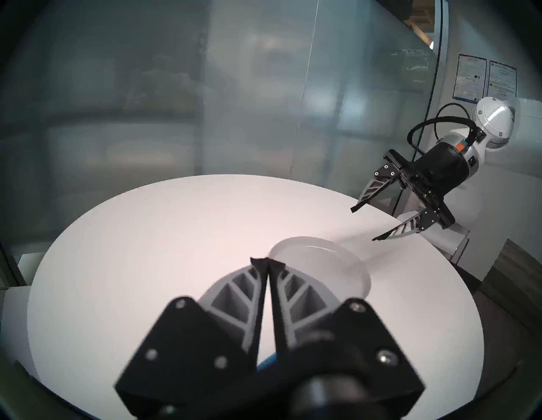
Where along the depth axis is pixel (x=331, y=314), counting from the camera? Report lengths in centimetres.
About 7.4 centimetres.
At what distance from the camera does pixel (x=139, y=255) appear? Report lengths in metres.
About 0.348 metres.
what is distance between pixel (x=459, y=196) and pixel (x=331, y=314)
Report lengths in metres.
About 1.908 metres.
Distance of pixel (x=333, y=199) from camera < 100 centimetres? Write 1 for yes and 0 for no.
1
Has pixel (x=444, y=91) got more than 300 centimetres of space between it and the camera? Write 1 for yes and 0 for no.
0
